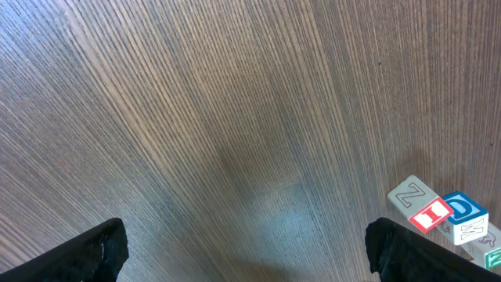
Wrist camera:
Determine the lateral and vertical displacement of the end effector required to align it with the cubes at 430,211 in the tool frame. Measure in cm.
It's 14.4 centimeters to the right and 6.8 centimeters down.
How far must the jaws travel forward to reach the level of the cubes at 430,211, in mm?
Something like 87 millimeters.
